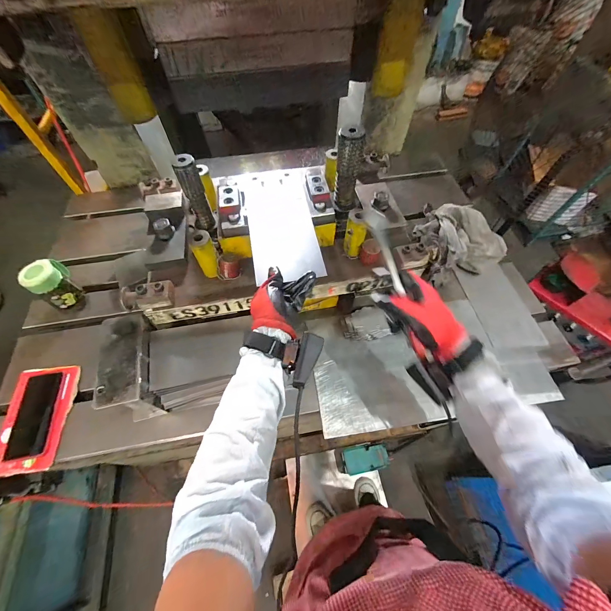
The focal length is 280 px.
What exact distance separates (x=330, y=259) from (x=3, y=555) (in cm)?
123.8

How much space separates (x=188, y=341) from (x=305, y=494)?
99.1 centimetres

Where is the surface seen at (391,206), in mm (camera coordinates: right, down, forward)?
(201, -232, 651)

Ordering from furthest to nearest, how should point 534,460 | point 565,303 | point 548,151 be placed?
point 548,151 → point 565,303 → point 534,460

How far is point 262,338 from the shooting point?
372 mm

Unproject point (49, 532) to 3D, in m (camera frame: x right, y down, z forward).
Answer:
(-0.839, 0.742, 0.913)

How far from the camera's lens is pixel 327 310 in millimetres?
657

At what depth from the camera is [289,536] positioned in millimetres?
1153

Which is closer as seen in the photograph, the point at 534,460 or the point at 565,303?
the point at 534,460

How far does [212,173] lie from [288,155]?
1.251 ft

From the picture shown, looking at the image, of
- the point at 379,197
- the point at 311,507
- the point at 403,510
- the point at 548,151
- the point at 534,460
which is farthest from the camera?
the point at 548,151

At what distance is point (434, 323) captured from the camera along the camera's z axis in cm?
37.2

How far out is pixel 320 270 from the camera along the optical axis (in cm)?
48.3

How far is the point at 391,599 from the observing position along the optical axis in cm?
21.0

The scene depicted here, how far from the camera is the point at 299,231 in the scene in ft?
1.74

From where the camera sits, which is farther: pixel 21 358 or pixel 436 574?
pixel 21 358

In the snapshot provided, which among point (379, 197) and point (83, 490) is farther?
point (83, 490)

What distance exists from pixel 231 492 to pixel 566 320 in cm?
127.5

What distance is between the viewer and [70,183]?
1.01 meters

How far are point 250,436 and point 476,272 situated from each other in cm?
68.8

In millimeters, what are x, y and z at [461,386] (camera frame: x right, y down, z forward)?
(203, 105, 363)

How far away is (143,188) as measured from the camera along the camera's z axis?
684mm

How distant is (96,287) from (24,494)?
472mm
